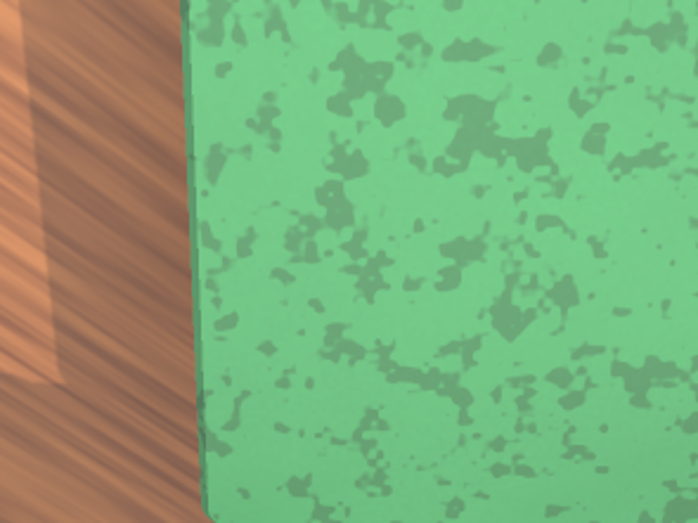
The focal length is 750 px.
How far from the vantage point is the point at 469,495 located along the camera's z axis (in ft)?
0.314

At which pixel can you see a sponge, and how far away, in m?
(632, 223), 0.080 m

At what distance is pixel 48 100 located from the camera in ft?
0.343

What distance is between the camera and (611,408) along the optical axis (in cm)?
9.1

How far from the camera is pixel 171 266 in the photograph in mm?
118

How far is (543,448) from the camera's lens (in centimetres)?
9.3
